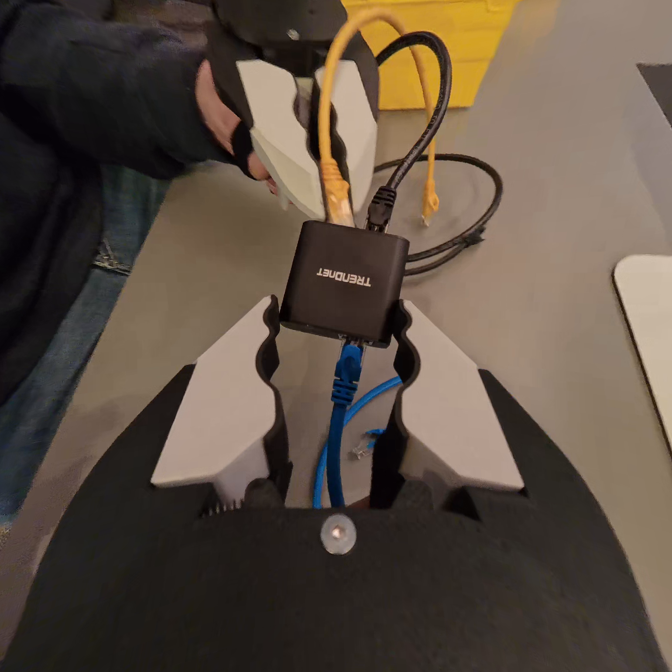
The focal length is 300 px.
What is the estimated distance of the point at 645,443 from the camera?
0.705ft

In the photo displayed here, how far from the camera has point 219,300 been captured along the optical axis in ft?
0.901

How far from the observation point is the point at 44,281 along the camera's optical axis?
10.60 inches

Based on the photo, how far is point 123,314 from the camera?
0.272 metres

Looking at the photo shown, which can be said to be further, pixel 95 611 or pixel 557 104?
pixel 557 104

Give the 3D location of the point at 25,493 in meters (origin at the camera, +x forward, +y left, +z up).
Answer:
(0.264, 0.272, -0.137)

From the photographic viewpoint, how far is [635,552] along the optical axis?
0.190 m

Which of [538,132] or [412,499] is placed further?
[538,132]

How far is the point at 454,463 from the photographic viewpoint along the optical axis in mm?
65

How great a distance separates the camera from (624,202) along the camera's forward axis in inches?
11.91

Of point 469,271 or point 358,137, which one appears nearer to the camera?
point 358,137

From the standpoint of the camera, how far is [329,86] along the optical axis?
0.148m

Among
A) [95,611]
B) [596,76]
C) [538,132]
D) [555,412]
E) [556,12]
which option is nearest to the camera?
[95,611]

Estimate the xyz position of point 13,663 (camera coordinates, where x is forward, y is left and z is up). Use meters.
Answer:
(0.041, 0.043, -0.044)

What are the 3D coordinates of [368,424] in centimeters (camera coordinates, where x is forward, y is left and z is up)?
(22.7, -2.4, -6.7)

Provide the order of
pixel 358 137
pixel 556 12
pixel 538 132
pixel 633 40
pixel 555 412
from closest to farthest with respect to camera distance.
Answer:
pixel 358 137 < pixel 555 412 < pixel 538 132 < pixel 633 40 < pixel 556 12

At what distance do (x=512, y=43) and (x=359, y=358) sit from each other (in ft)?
1.934

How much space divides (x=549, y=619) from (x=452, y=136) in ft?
1.417

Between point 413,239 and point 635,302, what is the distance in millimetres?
197

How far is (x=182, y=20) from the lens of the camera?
1.919 metres

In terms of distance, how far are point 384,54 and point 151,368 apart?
0.289 metres

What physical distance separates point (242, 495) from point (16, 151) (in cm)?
37.0
